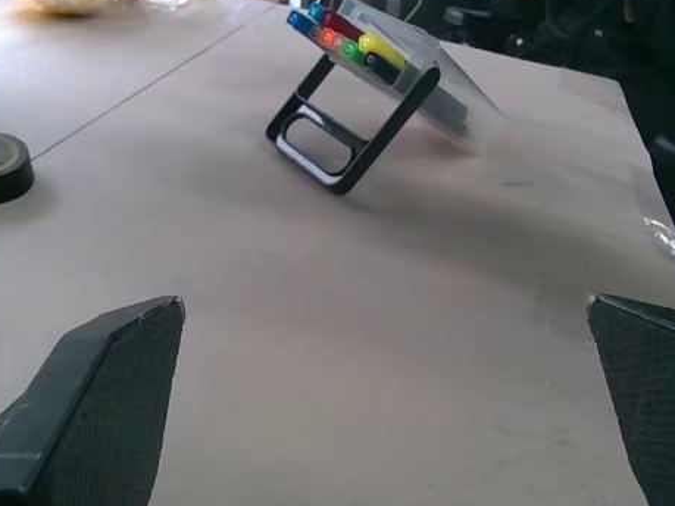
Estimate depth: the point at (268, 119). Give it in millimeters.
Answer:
410 mm from the camera.
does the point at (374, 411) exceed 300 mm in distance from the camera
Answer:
Nope
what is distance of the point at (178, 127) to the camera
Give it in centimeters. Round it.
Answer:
Its depth is about 38 cm.
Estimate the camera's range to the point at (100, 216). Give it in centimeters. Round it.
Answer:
That's 29 cm.
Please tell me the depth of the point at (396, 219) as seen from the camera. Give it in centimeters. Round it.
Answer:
33 cm.
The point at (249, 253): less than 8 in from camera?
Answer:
Nope
